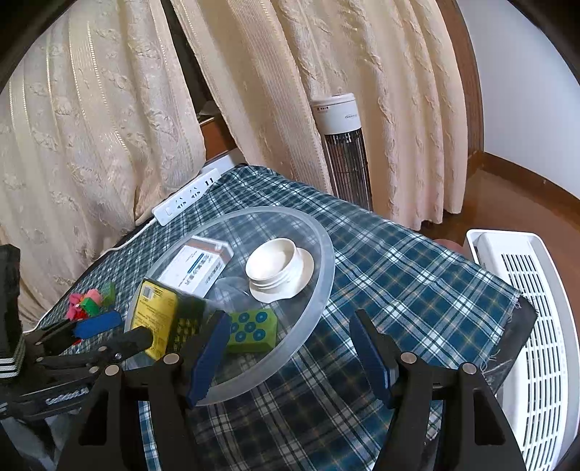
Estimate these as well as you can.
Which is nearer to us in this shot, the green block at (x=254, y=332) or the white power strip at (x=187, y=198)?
green block
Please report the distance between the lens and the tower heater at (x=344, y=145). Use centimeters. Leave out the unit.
52.7
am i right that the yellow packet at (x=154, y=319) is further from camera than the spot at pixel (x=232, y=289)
Nope
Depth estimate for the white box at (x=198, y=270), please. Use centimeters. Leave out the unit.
21.9
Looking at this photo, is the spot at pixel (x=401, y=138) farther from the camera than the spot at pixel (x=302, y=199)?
Yep
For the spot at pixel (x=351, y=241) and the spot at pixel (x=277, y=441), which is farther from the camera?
spot at pixel (x=351, y=241)
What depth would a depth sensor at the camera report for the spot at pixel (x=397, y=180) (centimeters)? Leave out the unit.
75.1
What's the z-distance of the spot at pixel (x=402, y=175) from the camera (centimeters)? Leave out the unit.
79.6
